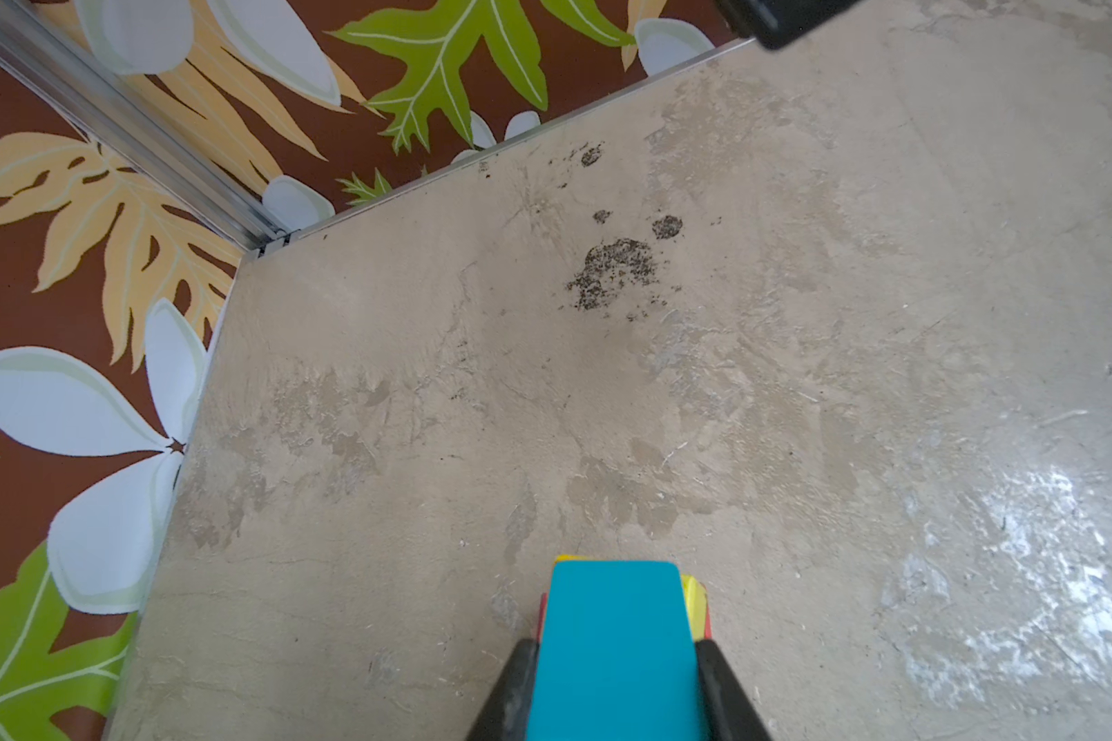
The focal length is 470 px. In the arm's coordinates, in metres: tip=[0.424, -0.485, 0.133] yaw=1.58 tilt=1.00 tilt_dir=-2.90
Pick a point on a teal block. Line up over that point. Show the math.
Teal block: at (619, 728)
Where the gripper would land: (611, 673)
Offset right in the image ≈ 0.008 m
Offset up in the image ≈ -0.007 m
Image right, in the arm's axes = (cos(yaw), sin(yaw)) = (cos(1.58), sin(1.58)) = (-0.009, 1.000)
Image up, in the arm's axes = (-sin(yaw), cos(yaw)) = (-1.000, -0.009)
Move = offset right × image right + offset up × image up = 0.008 × (-0.009, 1.000) + (-0.007) × (-1.000, -0.009) = (0.007, 0.008) m
Goal = tip + move = (0.424, -0.485) + (0.007, 0.008) = (0.431, -0.477) m
Length of the move = √(0.007² + 0.008²) = 0.011 m
Lined up before the move (within 0.02 m)? 0.011 < 0.02, so yes
